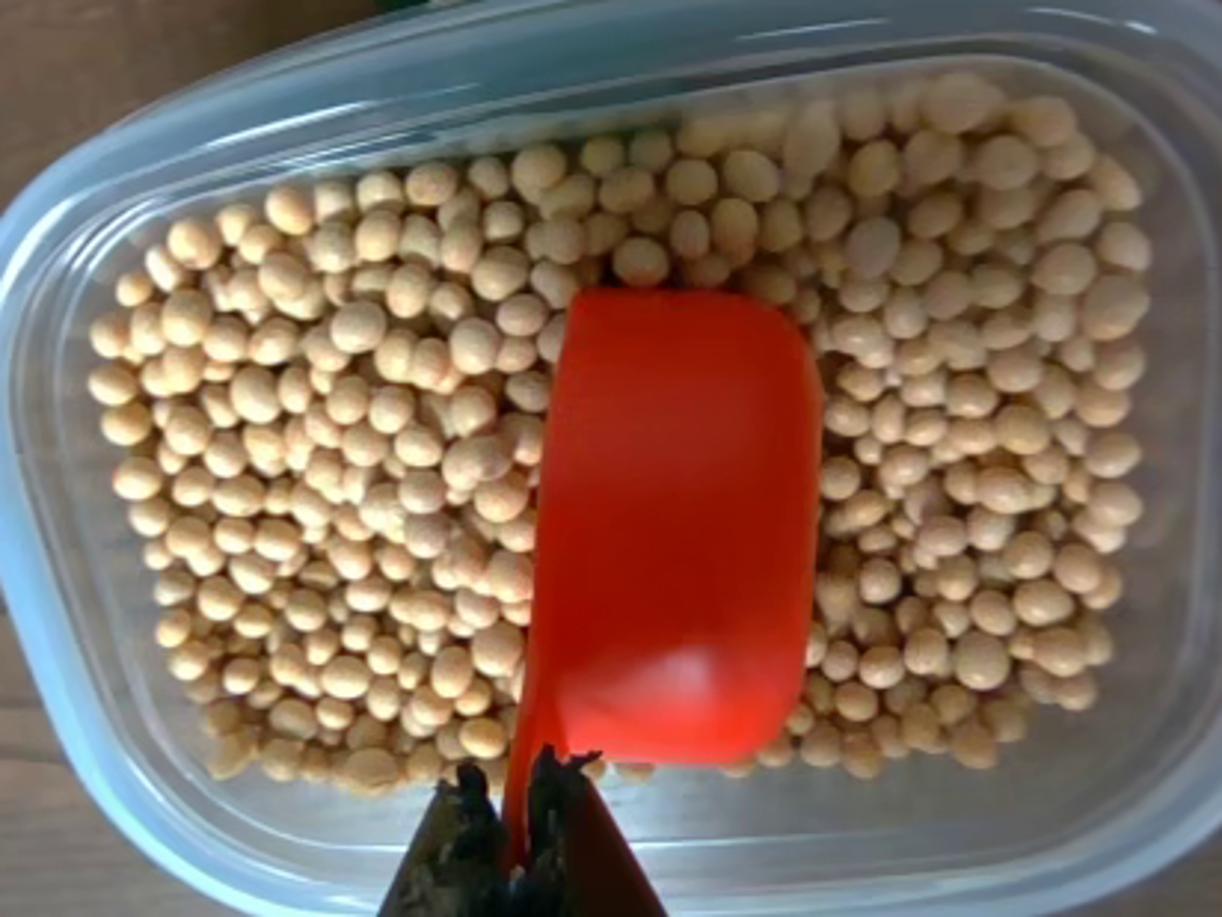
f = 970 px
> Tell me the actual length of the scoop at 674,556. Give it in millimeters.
55 millimeters.
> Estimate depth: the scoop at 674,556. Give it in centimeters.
10.4 centimeters.
